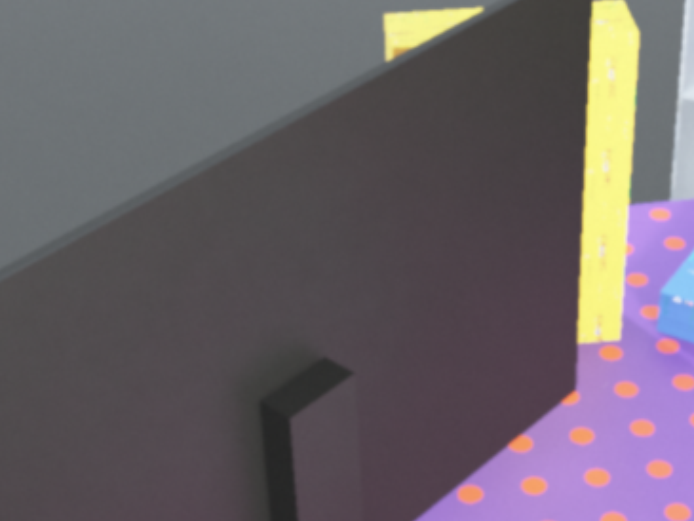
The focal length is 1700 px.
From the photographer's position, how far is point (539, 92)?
1.110m

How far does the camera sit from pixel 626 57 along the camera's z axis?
1335 mm

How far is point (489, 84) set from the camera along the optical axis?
1.064 m

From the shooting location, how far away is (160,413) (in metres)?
0.948

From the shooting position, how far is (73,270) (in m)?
0.857

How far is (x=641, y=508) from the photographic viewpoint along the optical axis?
4.323ft

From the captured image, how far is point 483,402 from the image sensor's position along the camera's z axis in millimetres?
1207

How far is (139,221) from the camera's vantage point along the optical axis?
879mm
